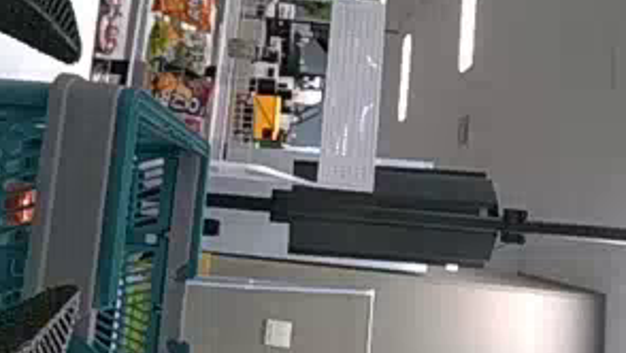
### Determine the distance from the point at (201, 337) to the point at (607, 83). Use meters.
Roughly 2.483 meters

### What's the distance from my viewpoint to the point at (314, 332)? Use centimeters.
Roughly 229.9 centimeters

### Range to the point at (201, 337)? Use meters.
Roughly 2.270 meters

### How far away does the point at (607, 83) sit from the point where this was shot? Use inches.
Roughly 101.5 inches

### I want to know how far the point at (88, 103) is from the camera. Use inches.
Roughly 11.7 inches

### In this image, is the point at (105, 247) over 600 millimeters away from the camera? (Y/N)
N

